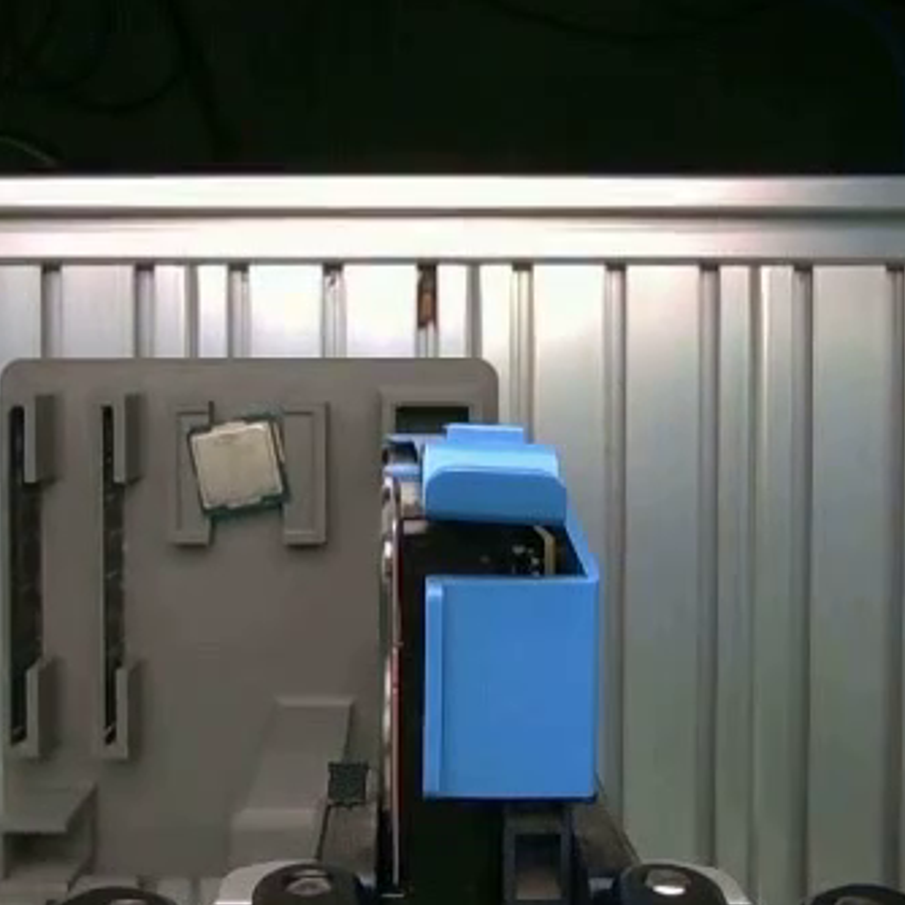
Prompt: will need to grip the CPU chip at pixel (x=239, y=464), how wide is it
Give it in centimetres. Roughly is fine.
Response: My estimate is 4 centimetres.

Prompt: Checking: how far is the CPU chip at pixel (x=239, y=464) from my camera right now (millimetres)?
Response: 431 millimetres.

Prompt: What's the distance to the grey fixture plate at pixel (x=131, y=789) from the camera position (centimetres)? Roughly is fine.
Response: Around 45 centimetres.

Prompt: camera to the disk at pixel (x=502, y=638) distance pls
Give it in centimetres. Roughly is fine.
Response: Looks like 12 centimetres.

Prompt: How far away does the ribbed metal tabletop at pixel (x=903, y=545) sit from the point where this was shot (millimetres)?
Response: Estimated at 453 millimetres.

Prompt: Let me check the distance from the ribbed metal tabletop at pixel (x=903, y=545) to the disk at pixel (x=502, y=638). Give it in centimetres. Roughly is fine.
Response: The distance is about 39 centimetres.

